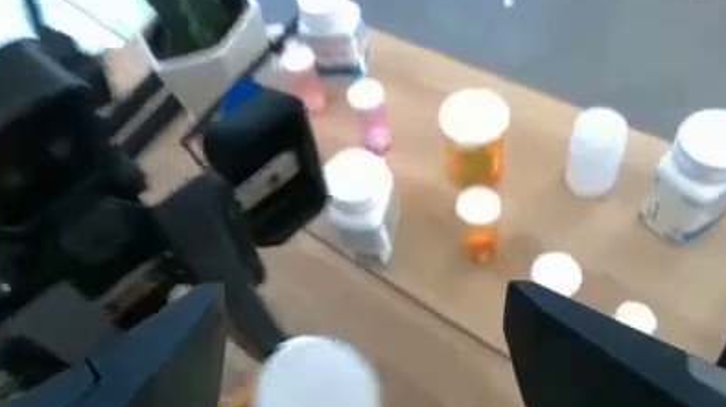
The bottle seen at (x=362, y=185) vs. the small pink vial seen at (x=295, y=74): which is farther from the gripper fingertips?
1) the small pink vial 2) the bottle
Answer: 1
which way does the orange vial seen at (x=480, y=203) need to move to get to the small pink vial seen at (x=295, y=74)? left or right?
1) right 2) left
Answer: 2
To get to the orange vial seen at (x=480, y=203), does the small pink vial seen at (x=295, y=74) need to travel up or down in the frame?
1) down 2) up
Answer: 1
